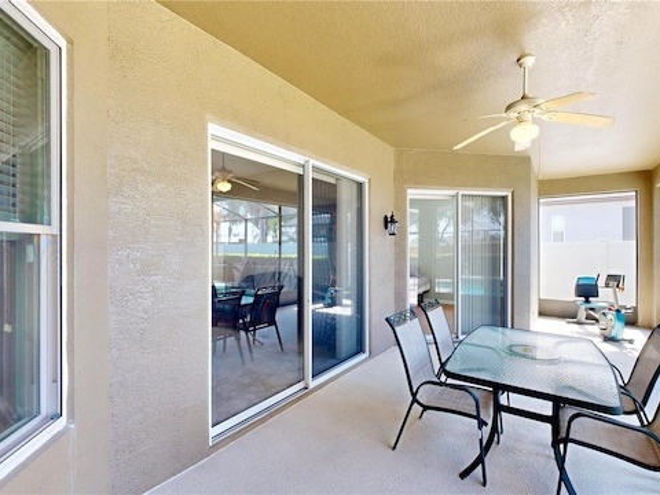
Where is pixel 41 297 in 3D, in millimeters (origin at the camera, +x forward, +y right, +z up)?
(1526, -1239, -216)

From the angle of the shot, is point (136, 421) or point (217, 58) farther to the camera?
point (217, 58)

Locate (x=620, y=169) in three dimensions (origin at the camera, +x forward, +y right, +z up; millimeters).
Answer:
(5841, 5007, 1338)

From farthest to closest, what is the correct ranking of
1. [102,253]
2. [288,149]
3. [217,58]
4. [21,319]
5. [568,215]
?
[568,215] > [288,149] > [217,58] > [102,253] > [21,319]

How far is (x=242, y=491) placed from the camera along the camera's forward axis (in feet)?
6.65

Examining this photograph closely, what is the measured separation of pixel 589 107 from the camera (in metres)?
3.36

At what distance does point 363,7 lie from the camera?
6.58 feet

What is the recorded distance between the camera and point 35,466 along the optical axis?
1.41m

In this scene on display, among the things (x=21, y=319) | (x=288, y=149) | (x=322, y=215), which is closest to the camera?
(x=21, y=319)

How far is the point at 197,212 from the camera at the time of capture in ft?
7.43

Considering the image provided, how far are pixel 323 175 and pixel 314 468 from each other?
2.56 meters

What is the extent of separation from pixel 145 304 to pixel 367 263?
2717mm

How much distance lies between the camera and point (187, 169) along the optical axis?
2193 millimetres

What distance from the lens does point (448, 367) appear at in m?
2.33

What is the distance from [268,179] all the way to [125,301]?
1527mm

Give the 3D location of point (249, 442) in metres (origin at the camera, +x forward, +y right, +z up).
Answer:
(2.52, -0.58, -1.40)

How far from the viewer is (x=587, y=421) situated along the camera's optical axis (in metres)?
2.06

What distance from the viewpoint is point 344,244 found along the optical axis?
396 centimetres

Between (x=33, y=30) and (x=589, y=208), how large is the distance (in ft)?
30.7

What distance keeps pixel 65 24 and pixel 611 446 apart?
11.1ft

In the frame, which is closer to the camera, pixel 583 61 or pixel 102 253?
pixel 102 253

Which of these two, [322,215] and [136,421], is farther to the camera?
[322,215]

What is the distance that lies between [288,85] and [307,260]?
1.55 meters
